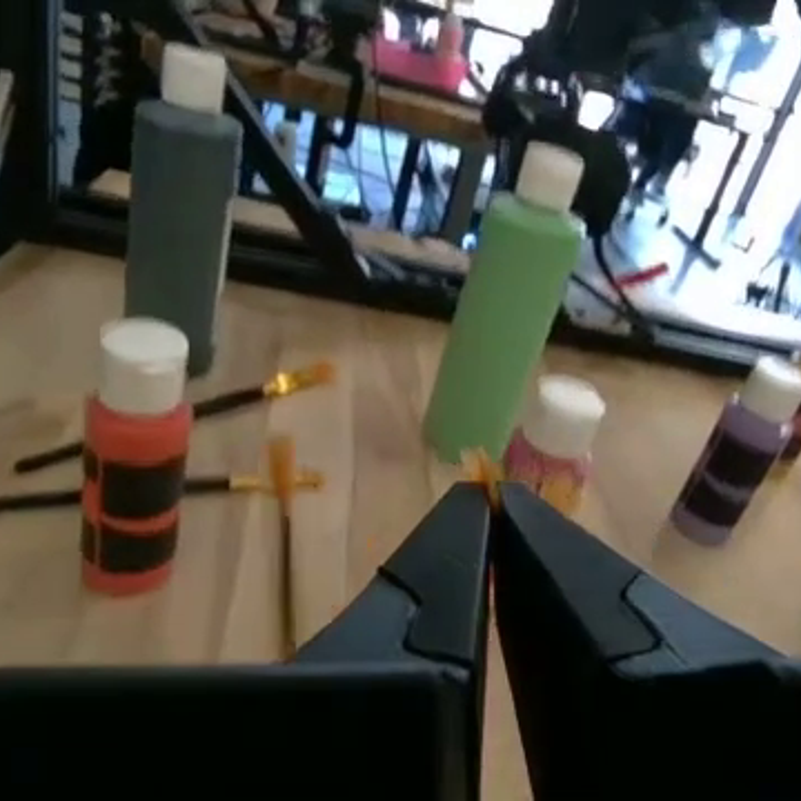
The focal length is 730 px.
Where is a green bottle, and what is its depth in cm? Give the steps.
Location: (530, 236)
Endpoints: (467, 448), (558, 148)
Apparent size = sqrt((558 - 467)**2 + (448 - 148)**2) = 313 px
Physical size ~ 15.6 cm
Depth = focal length * physical size / apparent size = 730 * 15.6 / 313 = 36.4 cm
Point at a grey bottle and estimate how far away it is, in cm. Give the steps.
Location: (183, 134)
Endpoints: (132, 204), (229, 213)
Apparent size = sqrt((229 - 132)**2 + (213 - 204)**2) = 97 px
Physical size ~ 4.5 cm
Depth = focal length * physical size / apparent size = 730 * 4.5 / 97 = 33.9 cm
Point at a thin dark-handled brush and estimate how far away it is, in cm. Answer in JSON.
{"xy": [297, 379], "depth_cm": 41.6}
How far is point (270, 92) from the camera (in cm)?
133.9
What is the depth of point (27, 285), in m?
0.435
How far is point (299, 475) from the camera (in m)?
0.348
